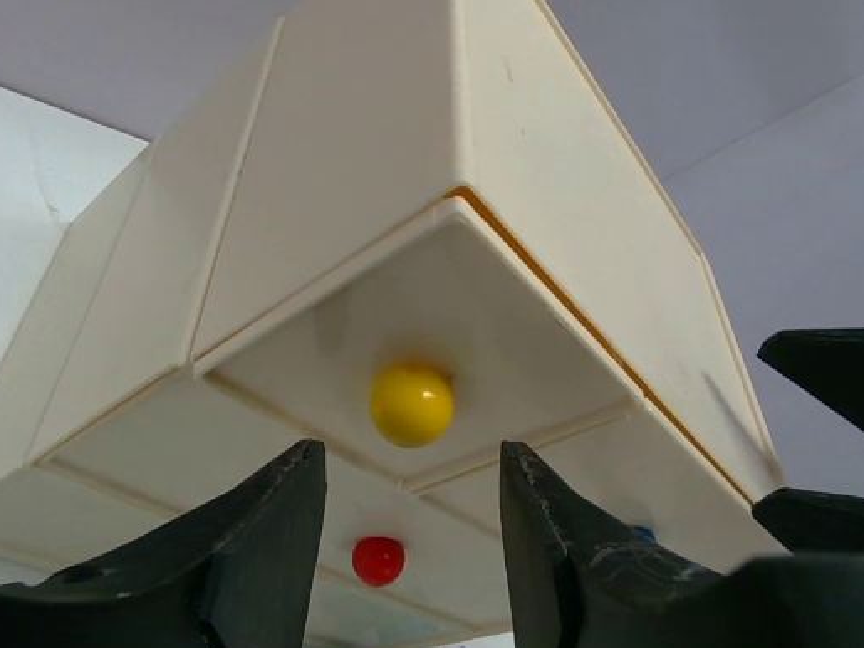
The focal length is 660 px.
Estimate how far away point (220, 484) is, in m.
0.200
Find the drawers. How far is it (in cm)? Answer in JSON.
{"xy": [413, 333], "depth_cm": 13.8}
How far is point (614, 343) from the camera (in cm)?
15.2
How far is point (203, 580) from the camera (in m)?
0.076
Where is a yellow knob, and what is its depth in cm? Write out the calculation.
Pixel: (411, 403)
Edges: (412, 360), (412, 447)
Apparent size = 447 - 360 = 87 px
Physical size: about 2.0 cm
Depth = focal length * physical size / apparent size = 660 * 2.0 / 87 = 15.2 cm
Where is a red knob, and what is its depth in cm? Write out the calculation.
Pixel: (378, 558)
Edges: (353, 561), (405, 561)
Apparent size = 405 - 353 = 52 px
Physical size: about 1.9 cm
Depth = focal length * physical size / apparent size = 660 * 1.9 / 52 = 24.1 cm
